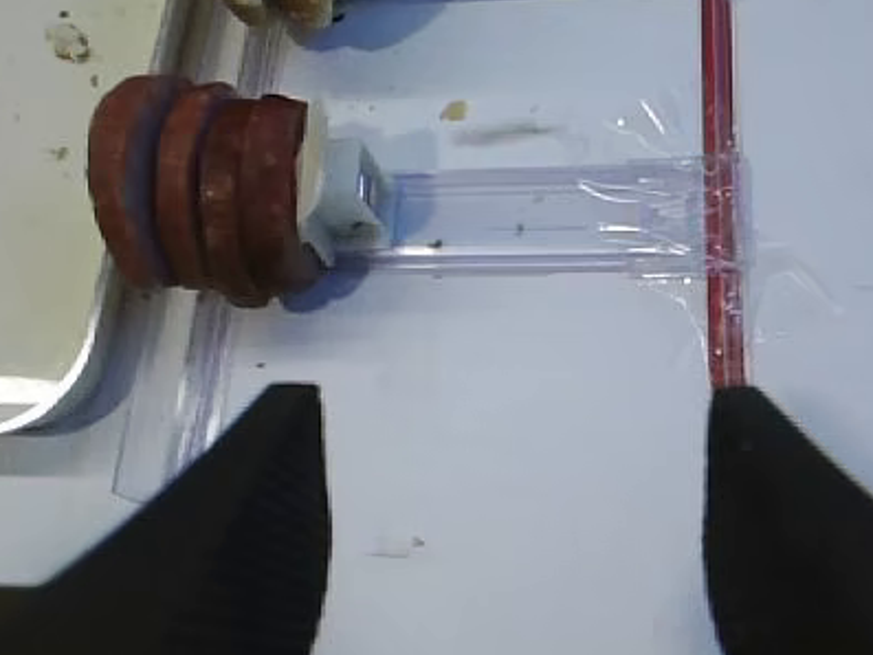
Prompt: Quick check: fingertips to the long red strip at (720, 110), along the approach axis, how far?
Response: About 24.2cm

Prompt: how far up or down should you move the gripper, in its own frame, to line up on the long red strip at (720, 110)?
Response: Down 3.9cm

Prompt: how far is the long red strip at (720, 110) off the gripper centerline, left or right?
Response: Right 6.9cm

